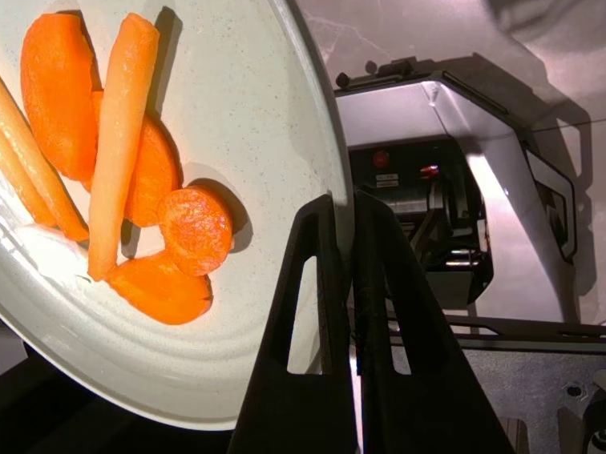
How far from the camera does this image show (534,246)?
859 mm

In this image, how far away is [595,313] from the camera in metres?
1.174

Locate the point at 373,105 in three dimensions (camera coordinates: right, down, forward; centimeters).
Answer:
(11.7, -20.3, 86.2)

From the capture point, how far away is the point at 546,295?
88.7 centimetres

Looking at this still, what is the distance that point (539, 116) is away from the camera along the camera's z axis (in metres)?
1.026

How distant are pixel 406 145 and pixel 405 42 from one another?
289mm

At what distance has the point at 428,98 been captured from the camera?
82.5 centimetres

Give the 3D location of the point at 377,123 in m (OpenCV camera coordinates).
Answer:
(0.127, -0.175, 0.876)

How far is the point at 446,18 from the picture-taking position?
3.308ft

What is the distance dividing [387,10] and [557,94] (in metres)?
0.371

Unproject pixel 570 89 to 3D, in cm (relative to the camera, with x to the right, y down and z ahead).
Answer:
(51.0, -26.3, 98.2)

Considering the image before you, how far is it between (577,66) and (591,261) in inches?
16.93

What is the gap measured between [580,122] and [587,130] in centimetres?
2.3

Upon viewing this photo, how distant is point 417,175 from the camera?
89.5cm

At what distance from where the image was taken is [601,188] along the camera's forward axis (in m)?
1.047

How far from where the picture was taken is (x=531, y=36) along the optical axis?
3.169 ft
